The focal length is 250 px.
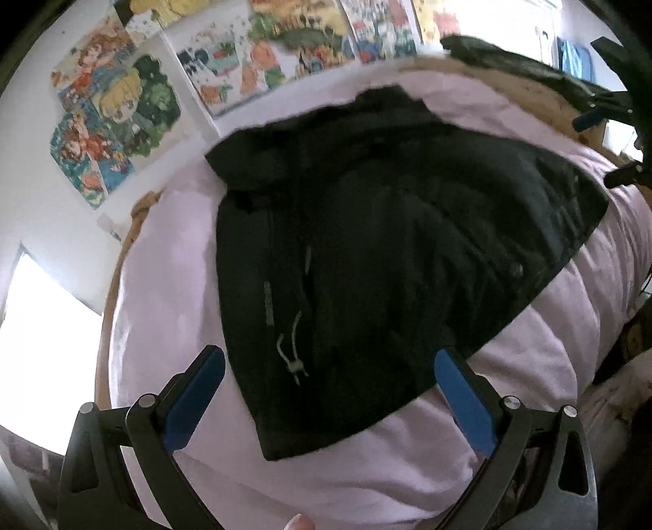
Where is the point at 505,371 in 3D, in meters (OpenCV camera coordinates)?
(0.133, 0.072, 0.141)

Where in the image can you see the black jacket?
(387,245)

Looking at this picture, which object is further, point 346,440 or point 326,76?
point 326,76

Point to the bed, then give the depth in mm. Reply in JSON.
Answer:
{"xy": [171, 285], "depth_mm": 271}

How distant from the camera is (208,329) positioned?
0.735 ft

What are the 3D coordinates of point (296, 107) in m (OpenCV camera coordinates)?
(-0.090, -0.501, 0.628)

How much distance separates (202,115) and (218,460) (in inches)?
32.92

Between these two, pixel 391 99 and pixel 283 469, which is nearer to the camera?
pixel 283 469

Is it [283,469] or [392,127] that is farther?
[392,127]

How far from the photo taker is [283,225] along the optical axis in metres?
0.306

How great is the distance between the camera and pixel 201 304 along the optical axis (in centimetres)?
24.7

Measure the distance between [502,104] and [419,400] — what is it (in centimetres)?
64.0

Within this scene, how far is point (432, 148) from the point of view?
312 mm

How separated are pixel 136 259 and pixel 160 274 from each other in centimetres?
12.7

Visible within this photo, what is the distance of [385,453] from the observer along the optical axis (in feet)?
0.446

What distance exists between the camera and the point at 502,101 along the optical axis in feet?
1.241

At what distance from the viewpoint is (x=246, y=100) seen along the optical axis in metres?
0.611

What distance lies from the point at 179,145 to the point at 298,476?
2.858 feet

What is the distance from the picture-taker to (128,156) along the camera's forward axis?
0.553 metres
